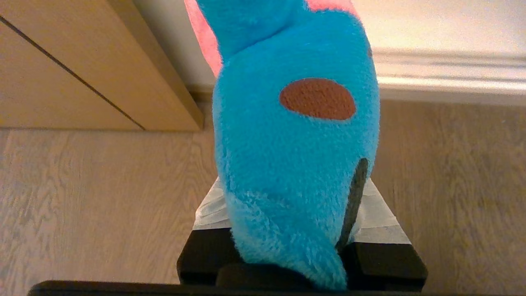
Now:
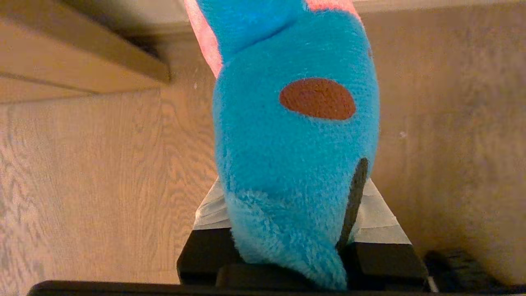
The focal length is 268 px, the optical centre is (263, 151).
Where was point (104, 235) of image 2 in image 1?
[109, 255]
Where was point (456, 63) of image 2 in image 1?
[431, 143]
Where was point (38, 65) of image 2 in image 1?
[125, 88]
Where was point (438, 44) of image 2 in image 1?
[416, 127]
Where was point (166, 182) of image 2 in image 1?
[179, 211]
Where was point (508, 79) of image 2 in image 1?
[476, 160]
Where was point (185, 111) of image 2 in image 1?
[209, 153]
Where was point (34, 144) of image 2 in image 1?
[78, 164]
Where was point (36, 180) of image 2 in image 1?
[67, 195]
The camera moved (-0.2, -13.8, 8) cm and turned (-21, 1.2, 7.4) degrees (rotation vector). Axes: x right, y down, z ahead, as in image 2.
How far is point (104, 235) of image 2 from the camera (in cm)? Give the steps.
Same point in image 1: (109, 255)
Lens distortion: small
Without the rotation = (109, 255) rotated by (21, -1.2, -7.4) degrees = (122, 170)
Disparity in y = 170 - 235 = -65 px
Pixels from centre = 170 - 151 = 19 px
Depth = (focal length * move down - pixels from centre * move ahead) / disparity = (268 * (-13.8) - 19 * 8) / (-65) = (-3698.4 - 152) / (-65) = -3850.4 / (-65) = 59.2 cm
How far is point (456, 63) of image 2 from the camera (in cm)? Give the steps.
Same point in image 1: (431, 143)
Lens distortion: small
Without the rotation = (431, 143) rotated by (21, -1.2, -7.4) degrees = (430, 16)
Disparity in y = 16 - 63 = -47 px
Pixels from centre = 16 - 151 = -135 px
Depth = (focal length * move down - pixels from centre * move ahead) / disparity = (268 * (-13.8) - (-135) * 8) / (-47) = (-3698.4 - (-1080)) / (-47) = -2618.4 / (-47) = 55.7 cm
